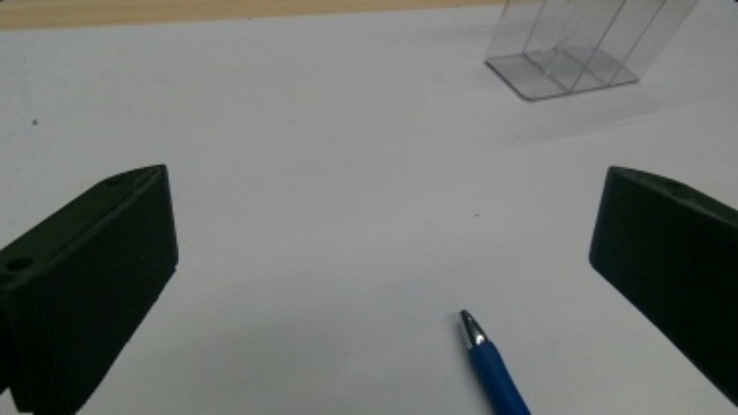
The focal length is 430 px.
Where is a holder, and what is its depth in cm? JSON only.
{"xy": [602, 2], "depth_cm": 28.3}
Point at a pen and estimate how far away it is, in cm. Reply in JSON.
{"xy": [485, 358], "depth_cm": 17.3}
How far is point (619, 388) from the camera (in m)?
0.180
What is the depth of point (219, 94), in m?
0.281
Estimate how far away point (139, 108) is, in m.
0.262
